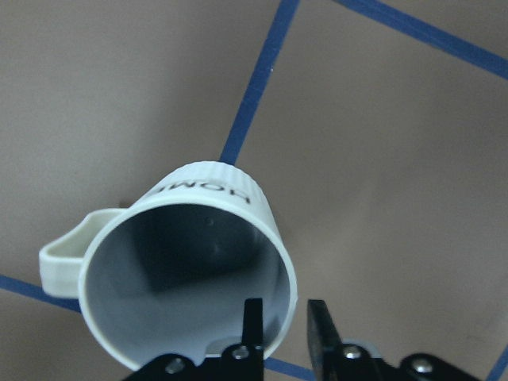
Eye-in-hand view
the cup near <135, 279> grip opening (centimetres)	8
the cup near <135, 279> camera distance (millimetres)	186
